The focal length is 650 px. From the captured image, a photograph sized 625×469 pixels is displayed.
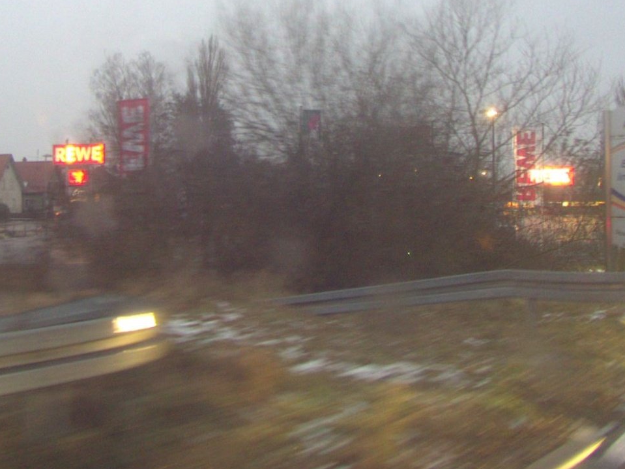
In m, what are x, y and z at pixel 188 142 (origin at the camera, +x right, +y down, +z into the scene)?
(-2.72, -1.94, 13.96)

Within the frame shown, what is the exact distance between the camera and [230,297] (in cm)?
1068

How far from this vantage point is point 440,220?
11174 mm

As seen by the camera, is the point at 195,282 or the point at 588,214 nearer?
the point at 195,282

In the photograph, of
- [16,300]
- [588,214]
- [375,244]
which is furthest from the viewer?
[588,214]

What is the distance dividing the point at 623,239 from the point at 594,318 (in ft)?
11.4

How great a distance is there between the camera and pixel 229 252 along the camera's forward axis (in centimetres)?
1185

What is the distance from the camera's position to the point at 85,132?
45.5 feet

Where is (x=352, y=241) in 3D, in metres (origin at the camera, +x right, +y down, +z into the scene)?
(0.70, 0.12, 11.99)

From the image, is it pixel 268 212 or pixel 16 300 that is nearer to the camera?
pixel 16 300

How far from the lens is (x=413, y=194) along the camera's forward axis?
12.0 metres

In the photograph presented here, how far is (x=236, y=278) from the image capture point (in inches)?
525

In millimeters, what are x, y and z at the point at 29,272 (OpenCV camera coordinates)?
(-4967, 679, 10837)

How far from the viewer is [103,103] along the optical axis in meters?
13.2

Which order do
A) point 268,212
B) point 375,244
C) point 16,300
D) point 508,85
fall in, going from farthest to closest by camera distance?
point 508,85
point 268,212
point 375,244
point 16,300

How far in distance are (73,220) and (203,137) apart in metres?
3.80

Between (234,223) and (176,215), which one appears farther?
(176,215)

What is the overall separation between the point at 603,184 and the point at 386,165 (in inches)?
187

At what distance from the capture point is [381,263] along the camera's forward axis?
38.5ft

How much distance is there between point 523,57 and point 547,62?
1.19 metres

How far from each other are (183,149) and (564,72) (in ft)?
38.6

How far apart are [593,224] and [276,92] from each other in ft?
21.7

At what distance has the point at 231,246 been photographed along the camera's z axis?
13.7 m
